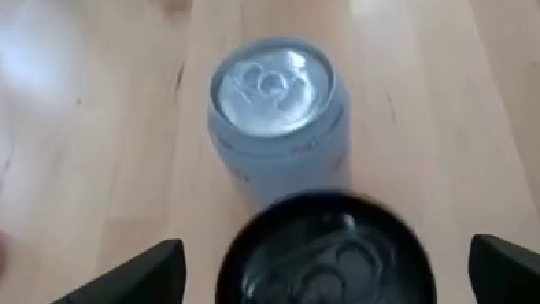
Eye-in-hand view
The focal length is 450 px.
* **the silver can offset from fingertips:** left: 0.5 in, up: 0.9 in and forward: 3.2 in
